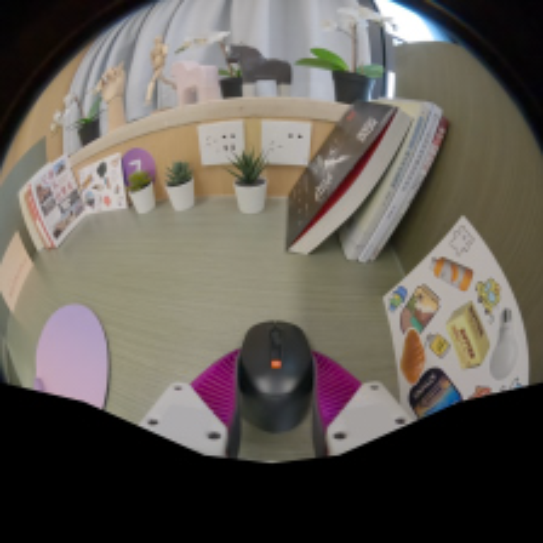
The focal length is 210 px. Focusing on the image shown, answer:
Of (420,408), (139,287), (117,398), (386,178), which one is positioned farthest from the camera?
(139,287)

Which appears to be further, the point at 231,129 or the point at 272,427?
the point at 231,129

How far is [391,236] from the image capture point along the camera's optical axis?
1.062 ft

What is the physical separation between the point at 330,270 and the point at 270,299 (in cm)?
9.5

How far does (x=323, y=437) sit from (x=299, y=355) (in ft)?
0.22

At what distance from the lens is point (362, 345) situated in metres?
0.21

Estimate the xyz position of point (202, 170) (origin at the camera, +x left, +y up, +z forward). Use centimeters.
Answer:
(14.4, 20.6, 38.7)

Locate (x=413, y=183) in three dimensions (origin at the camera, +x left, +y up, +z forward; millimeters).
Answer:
(-168, 105, 194)

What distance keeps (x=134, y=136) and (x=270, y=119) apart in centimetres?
30.5

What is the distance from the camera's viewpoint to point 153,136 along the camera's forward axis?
32.6 cm

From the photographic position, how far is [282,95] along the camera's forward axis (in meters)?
0.34

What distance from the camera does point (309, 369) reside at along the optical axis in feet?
0.41

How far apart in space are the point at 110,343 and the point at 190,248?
189mm

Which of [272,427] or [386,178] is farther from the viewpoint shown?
[386,178]

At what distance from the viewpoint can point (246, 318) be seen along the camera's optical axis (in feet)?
0.76

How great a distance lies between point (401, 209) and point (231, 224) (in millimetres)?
268

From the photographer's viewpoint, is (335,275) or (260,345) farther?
(335,275)

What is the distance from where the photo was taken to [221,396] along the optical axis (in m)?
0.09

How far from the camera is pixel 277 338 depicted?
13.4 cm

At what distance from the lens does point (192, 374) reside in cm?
18.4

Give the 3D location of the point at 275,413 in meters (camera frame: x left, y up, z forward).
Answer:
(-0.002, -0.093, 0.116)

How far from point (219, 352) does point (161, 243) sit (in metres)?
0.22

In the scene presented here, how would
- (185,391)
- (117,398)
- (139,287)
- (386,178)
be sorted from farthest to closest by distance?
(139,287) > (386,178) > (117,398) > (185,391)
